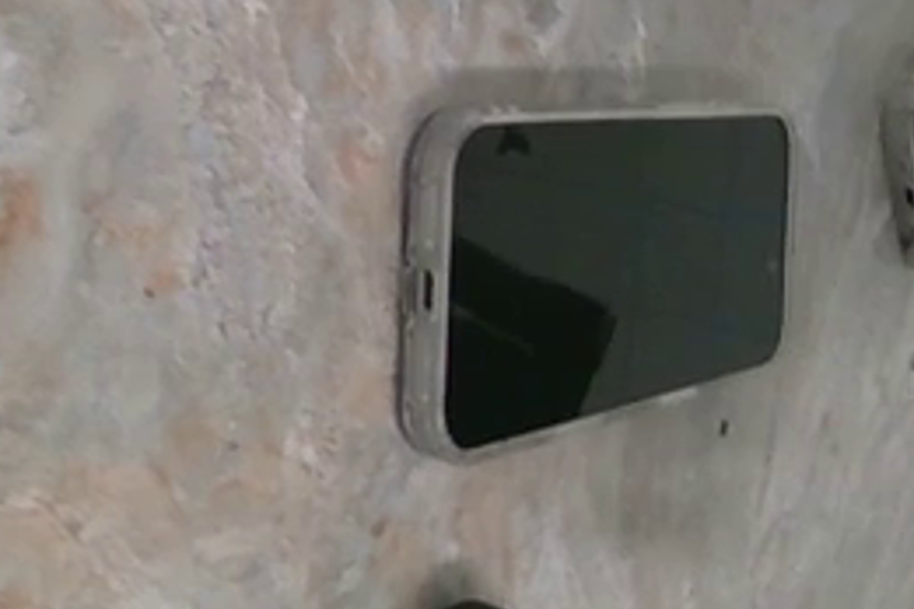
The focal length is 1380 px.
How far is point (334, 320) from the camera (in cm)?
27.0
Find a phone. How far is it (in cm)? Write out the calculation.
Location: (600, 257)
Edges: (595, 113), (595, 414)
Apparent span = 414 - 113 = 301 px
Physical span ~ 7.1 cm
Depth = focal length * physical span / apparent span = 1380 * 7.1 / 301 = 32.6 cm
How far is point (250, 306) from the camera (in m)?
0.253
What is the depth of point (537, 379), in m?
0.305
